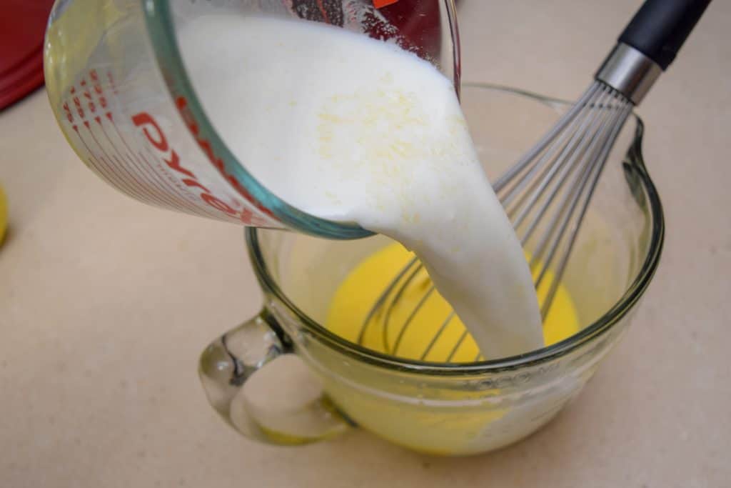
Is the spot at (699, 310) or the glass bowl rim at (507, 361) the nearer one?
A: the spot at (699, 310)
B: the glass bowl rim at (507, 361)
B
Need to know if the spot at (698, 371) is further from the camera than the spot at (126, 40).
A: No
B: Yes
B
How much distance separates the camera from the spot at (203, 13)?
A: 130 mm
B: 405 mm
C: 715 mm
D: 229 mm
B
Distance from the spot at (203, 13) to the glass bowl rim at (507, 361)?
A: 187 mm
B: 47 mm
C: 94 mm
A
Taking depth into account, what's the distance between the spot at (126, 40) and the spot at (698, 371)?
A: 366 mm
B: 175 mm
A
